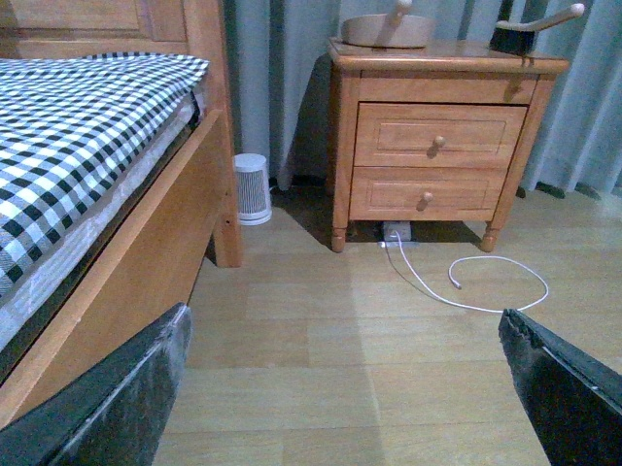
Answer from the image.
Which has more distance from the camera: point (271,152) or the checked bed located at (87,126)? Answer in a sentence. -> Seen from the camera, of the checked bed located at (87,126) and point (271,152) the further one is point (271,152).
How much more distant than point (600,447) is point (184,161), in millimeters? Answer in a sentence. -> The depth gap between point (600,447) and the farther point (184,161) is 480 millimetres.
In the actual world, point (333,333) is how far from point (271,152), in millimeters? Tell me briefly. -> The estimated distance from point (271,152) to point (333,333) is 725 millimetres.
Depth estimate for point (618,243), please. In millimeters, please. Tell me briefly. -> From the lens, point (618,243) is about 1138 millimetres away.
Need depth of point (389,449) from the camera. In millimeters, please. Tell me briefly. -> Point (389,449) appears at a camera distance of 607 millimetres.
